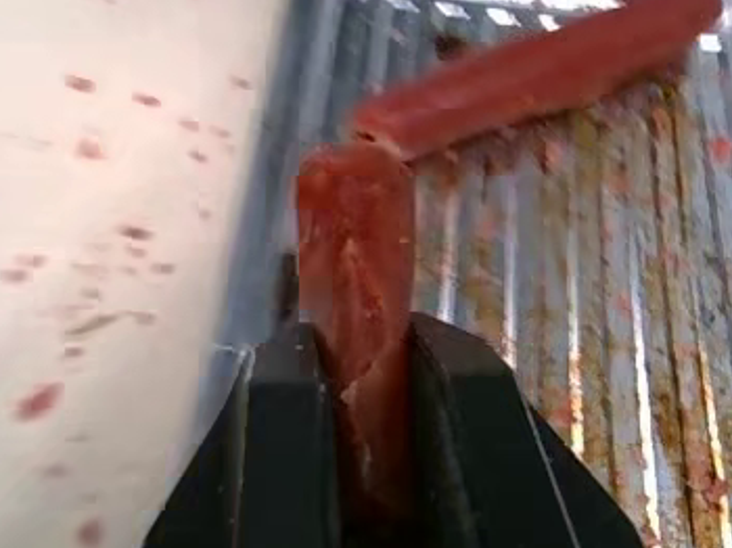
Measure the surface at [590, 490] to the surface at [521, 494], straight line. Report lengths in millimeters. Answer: ~7 millimeters.
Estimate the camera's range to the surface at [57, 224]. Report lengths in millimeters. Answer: ~164 millimeters.
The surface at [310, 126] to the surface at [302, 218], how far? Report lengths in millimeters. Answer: ~84 millimeters.
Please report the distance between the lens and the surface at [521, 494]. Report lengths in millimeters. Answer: ~65 millimeters.
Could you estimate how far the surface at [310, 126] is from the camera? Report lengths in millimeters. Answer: ~176 millimeters.
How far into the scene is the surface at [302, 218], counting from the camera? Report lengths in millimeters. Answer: ~96 millimeters.
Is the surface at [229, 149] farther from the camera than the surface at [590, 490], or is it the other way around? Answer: The surface at [229, 149].
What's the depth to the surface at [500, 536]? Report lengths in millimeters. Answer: ~62 millimeters.
